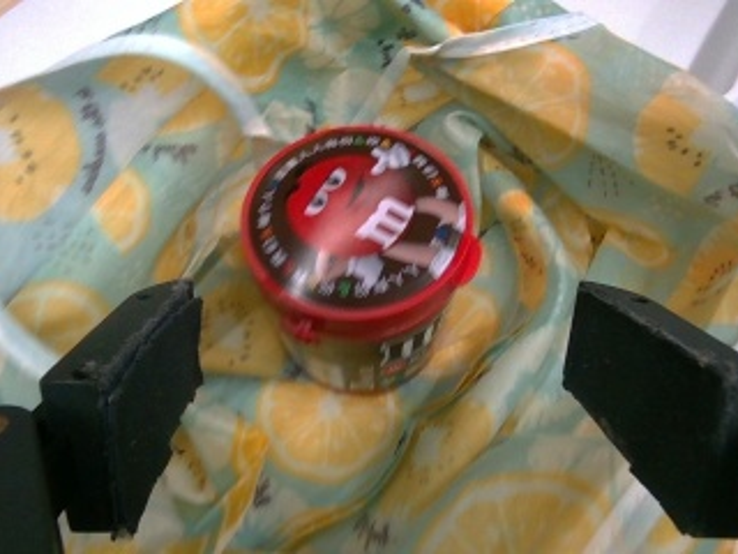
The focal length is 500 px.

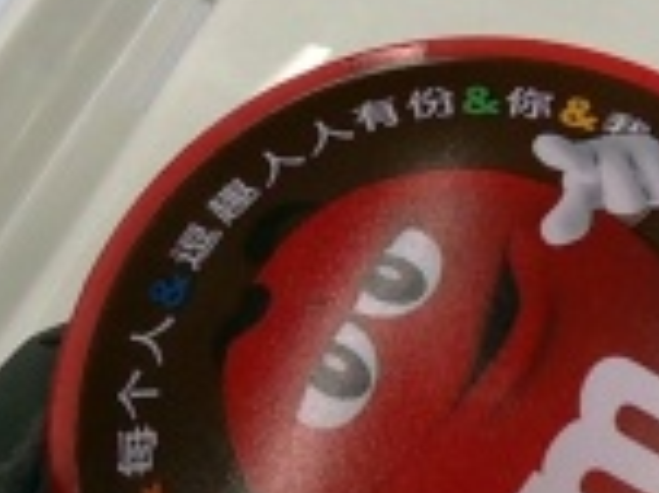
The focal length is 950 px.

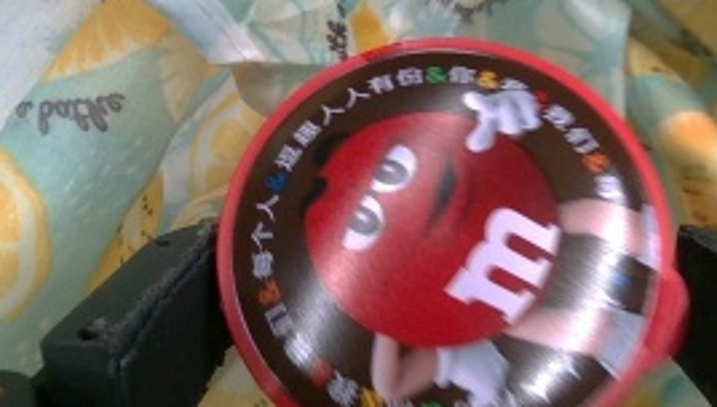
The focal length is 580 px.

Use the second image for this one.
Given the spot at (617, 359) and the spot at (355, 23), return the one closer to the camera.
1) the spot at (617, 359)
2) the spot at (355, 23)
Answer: 1) the spot at (617, 359)
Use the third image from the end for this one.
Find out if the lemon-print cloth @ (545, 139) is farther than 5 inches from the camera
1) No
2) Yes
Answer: 2) Yes
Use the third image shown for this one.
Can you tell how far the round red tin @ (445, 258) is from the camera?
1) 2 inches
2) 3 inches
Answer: 2) 3 inches
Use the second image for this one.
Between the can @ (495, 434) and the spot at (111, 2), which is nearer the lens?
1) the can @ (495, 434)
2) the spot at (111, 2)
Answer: 1) the can @ (495, 434)
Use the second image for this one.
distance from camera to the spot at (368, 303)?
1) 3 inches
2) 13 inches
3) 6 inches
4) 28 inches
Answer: 1) 3 inches
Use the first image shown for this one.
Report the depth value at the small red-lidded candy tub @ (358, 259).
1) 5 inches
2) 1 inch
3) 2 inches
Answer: 1) 5 inches
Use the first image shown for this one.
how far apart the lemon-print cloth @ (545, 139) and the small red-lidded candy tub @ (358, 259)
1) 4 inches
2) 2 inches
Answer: 1) 4 inches
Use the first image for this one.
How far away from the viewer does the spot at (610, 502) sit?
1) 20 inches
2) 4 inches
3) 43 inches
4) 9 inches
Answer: 2) 4 inches
